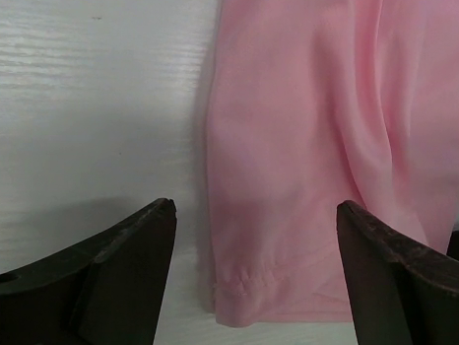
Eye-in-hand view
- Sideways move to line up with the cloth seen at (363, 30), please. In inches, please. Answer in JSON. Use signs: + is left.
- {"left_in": -2.1}
